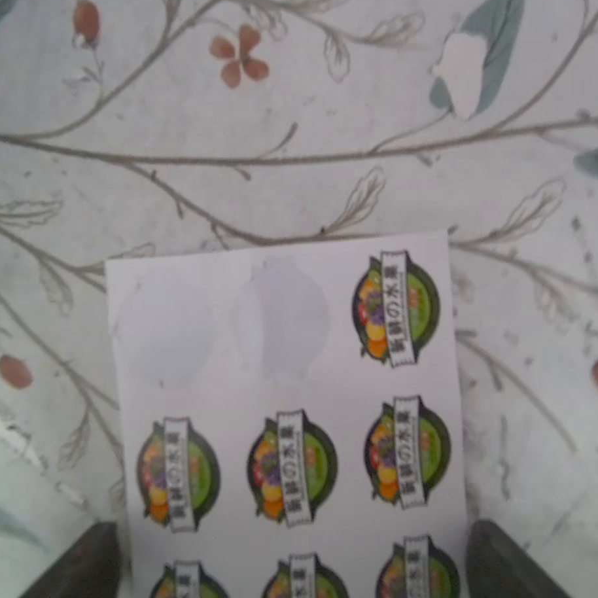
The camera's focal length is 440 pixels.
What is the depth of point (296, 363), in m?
0.093
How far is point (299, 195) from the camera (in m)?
0.093
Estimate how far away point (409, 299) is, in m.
0.093
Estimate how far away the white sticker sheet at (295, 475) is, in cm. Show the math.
Actual size: about 7.2 cm
Edge pixels: (128, 491), (463, 461)
Size in the image = sqrt((463 - 128)^2 + (491 - 461)^2) = 336 px
Distance = focal length * actual size / size in the image = 440 * 7.2 / 336 = 9.4 cm
